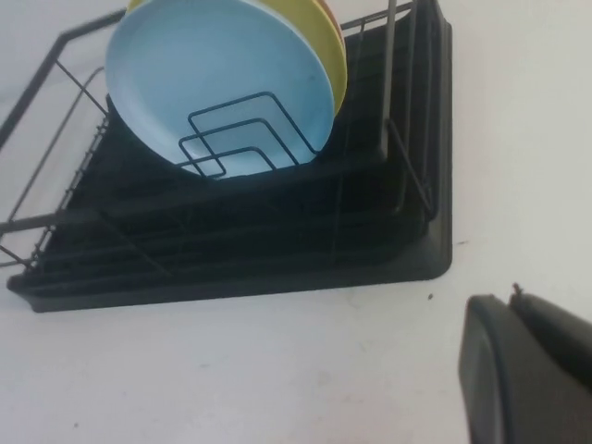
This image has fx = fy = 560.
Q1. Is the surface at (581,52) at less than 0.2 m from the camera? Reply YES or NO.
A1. NO

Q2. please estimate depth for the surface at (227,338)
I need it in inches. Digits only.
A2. 17.7

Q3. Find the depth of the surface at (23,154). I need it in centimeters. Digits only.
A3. 80.8

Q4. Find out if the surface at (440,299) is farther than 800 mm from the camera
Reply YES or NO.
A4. NO

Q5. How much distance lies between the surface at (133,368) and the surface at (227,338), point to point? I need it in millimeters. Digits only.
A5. 90

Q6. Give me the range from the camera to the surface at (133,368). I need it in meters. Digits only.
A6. 0.474

